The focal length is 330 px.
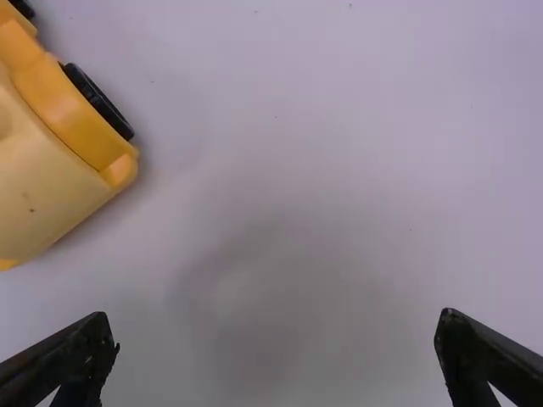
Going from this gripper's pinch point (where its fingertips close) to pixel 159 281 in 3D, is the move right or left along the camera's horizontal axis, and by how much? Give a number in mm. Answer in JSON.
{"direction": "left", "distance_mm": 41}

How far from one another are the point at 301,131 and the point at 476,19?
0.089 metres

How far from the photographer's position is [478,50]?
0.447 ft

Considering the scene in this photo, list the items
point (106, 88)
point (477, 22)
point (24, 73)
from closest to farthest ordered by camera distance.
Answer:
point (24, 73), point (106, 88), point (477, 22)

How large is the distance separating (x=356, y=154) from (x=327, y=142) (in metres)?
0.013

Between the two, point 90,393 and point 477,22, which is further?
point 477,22

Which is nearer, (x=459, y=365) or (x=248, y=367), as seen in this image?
(x=459, y=365)

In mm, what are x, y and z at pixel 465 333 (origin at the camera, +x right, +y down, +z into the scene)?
(47, 31, 80)

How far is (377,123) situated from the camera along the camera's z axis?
0.425 ft

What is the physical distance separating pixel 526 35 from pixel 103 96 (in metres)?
0.171

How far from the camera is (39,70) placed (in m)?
0.082

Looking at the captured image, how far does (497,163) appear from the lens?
13.7 centimetres

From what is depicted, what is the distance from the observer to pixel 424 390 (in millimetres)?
132

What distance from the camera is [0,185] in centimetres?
7.7

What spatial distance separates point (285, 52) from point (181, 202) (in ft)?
0.223

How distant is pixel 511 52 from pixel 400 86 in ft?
0.175

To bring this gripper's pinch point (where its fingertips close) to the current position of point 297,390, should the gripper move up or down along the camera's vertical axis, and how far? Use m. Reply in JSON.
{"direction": "down", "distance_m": 0.034}

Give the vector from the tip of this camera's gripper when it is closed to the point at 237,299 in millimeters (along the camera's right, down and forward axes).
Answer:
(-14, -1, 26)

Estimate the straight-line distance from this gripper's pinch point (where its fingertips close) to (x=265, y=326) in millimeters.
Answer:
30

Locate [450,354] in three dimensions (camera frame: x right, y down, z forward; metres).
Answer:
(0.047, 0.039, 0.087)

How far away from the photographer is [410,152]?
0.431 ft

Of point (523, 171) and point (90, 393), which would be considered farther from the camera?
point (523, 171)

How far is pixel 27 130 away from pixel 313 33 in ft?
0.328

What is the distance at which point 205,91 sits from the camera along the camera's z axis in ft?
0.393

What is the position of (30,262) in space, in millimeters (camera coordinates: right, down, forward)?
(-82, 19, 111)

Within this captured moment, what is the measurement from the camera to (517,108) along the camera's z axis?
13.9cm

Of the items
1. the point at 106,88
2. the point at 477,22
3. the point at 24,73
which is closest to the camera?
the point at 24,73
